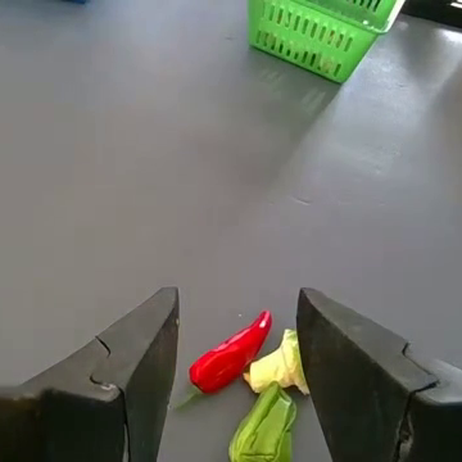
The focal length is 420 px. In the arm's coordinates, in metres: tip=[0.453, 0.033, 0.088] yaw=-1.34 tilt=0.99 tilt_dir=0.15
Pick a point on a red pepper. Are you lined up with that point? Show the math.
Red pepper: at (230, 356)
Going straight down, the gripper lands at: (198, 404)
Gap right in the picture ~ 0.012 m
Gap up in the picture ~ 0.018 m
Picture right, in the arm's axes = (cos(yaw), sin(yaw)) = (cos(-1.34), sin(-1.34)) = (0.229, -0.973)
Picture up, in the arm's axes = (-sin(yaw), cos(yaw)) = (0.973, 0.229)
Move = gap right * picture right + gap up * picture up = 0.012 * (0.229, -0.973) + 0.018 * (0.973, 0.229) = (0.020, -0.008) m
Target = tip + move = (0.453, 0.033) + (0.020, -0.008) = (0.473, 0.025) m
Distance to move = sqrt(0.020**2 + (-0.008)**2) = 0.022 m
Lined up (within 0.02 m)? 0.022 >= 0.02, so no
